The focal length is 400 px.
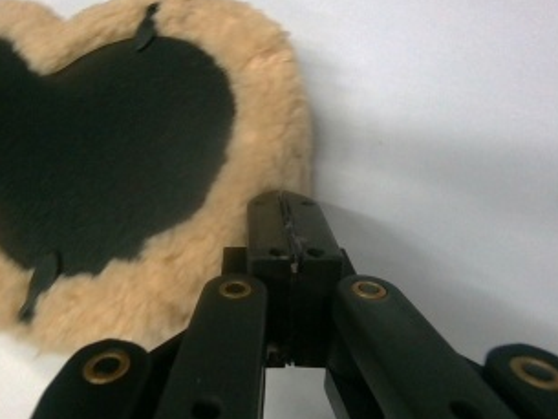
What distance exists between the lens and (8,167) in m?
0.135

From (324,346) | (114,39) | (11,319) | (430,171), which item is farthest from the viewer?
(114,39)

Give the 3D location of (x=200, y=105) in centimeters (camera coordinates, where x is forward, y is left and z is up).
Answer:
(12.3, 2.5, 3.3)

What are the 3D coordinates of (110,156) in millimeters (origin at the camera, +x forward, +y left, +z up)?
(125, 55, 17)

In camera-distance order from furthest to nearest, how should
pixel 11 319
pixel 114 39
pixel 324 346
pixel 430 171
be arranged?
pixel 114 39 → pixel 430 171 → pixel 11 319 → pixel 324 346

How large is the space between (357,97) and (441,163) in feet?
0.122

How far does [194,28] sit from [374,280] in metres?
0.111

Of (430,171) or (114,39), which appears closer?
(430,171)

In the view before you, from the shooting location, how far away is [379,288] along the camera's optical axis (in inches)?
2.92

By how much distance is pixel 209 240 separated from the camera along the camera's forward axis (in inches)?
3.89

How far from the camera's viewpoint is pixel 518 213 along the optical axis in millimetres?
116

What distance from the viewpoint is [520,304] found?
10.7 centimetres

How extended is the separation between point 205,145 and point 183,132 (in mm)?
11

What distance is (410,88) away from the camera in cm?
14.0

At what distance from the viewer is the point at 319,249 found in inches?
3.10

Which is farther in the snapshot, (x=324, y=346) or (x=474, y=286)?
(x=474, y=286)

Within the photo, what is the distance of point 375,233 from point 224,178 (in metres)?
0.048

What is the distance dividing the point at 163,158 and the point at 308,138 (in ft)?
0.143

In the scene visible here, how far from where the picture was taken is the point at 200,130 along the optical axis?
11.8cm

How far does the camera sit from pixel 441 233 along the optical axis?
4.62 inches

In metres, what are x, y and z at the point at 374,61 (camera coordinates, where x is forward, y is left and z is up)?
(0.148, -0.034, 0.054)

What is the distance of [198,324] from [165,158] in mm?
69

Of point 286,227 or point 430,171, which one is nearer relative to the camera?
point 286,227
